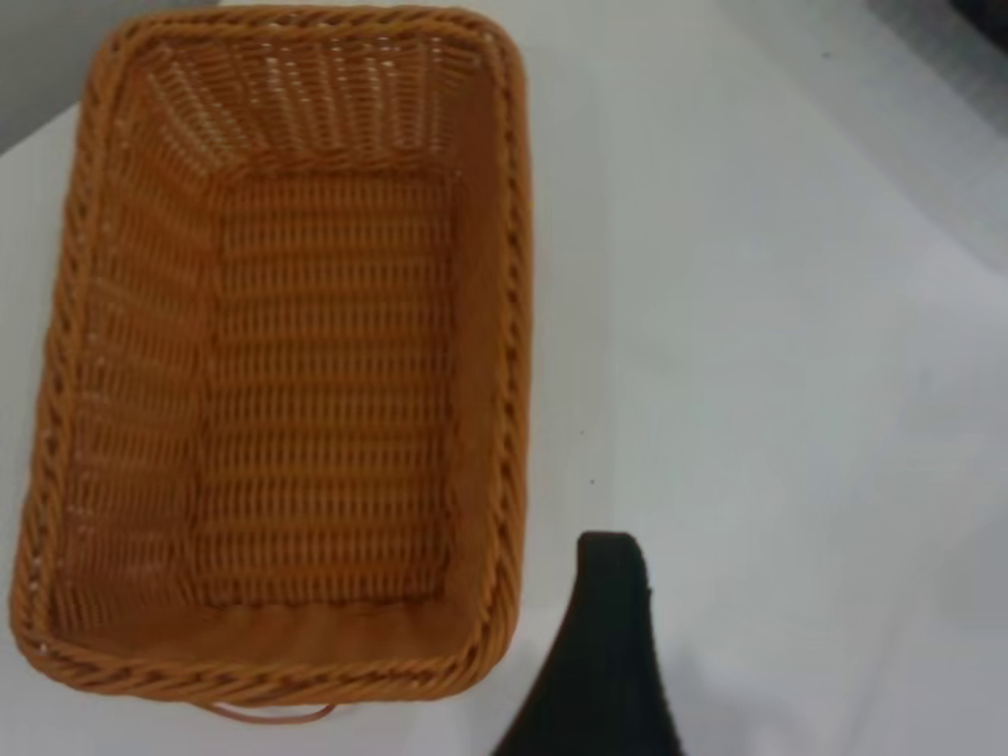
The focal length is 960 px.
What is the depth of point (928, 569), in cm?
46.4
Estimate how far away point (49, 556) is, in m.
0.387
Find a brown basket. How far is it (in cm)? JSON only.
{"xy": [274, 511], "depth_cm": 48.0}
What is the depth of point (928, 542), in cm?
46.6
